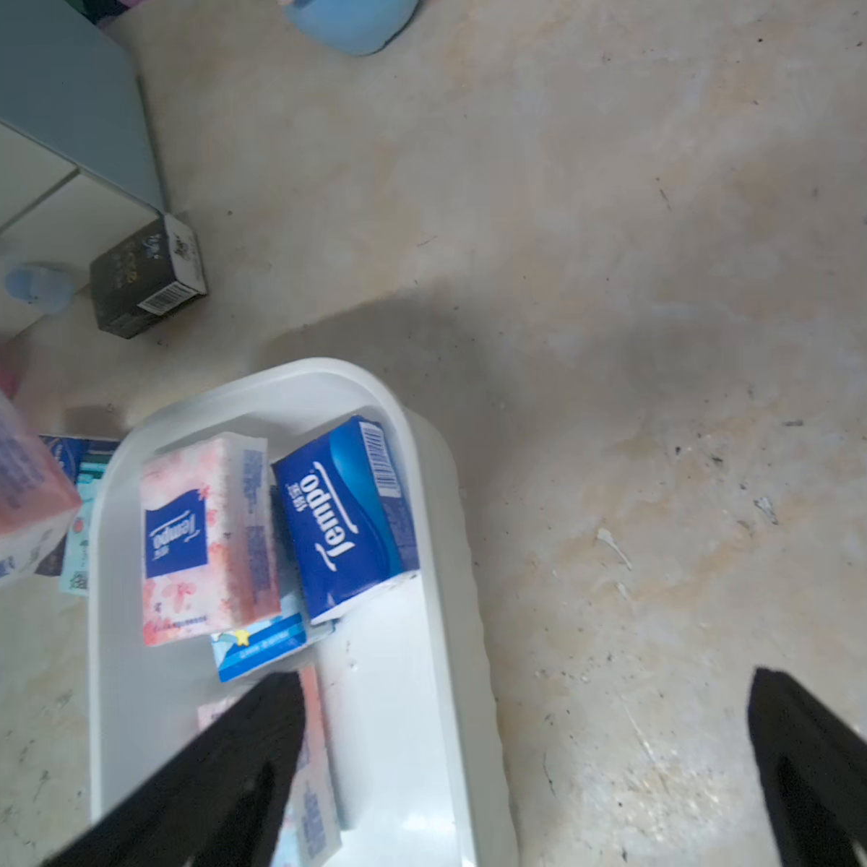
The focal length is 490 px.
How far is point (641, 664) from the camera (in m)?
0.205
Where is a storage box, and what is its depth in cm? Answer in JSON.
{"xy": [145, 278], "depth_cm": 28.8}
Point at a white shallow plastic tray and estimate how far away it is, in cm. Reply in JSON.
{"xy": [400, 663], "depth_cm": 23.3}
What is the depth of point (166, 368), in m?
0.307
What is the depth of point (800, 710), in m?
0.080
